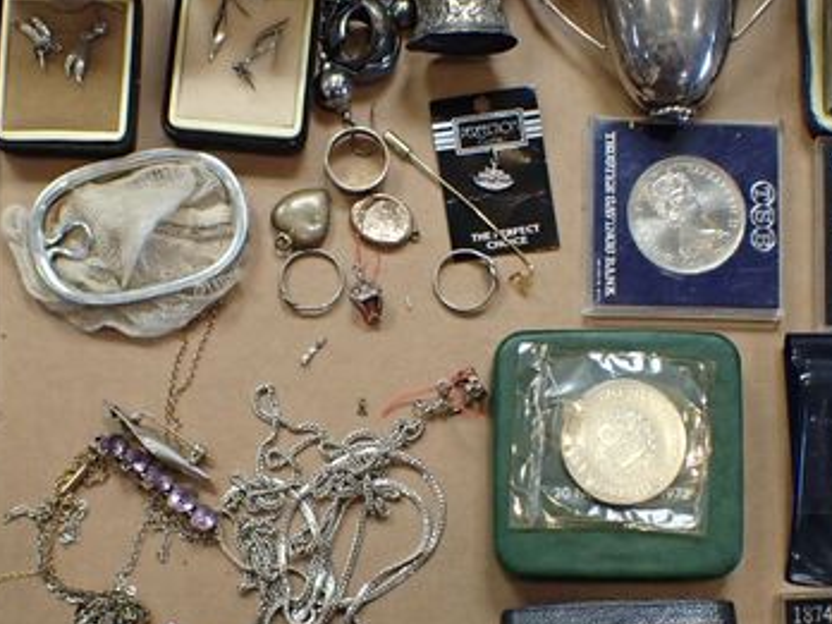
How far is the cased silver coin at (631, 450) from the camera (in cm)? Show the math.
Edges: (623, 378), (623, 507)
Physical span ≈ 4.2 cm
Apparent span = 507 - 378 = 129 px
Focal length ≈ 1240 px
Depth = focal length · physical span / apparent span = 1240 · 4.2 / 129 = 40.4 cm
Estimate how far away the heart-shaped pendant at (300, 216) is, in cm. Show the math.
Edges: (301, 188), (301, 250)
Physical span ≈ 2.1 cm
Apparent span = 250 - 188 = 62 px
Depth = focal length · physical span / apparent span = 1240 · 2.1 / 62 = 42.0 cm
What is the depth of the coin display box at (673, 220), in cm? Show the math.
Edges: (693, 121), (692, 318)
Physical span ≈ 6.7 cm
Apparent span = √((693 - 692)² + (318 - 121)²) = 197 px
Depth = focal length · physical span / apparent span = 1240 · 6.7 / 197 = 42.2 cm
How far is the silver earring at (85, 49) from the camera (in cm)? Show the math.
Edges: (101, 17), (71, 80)
Physical span ≈ 2.3 cm
Apparent span = √((101 - 71)² + (80 - 17)²) = 70 px
Depth = focal length · physical span / apparent span = 1240 · 2.3 / 70 = 40.7 cm
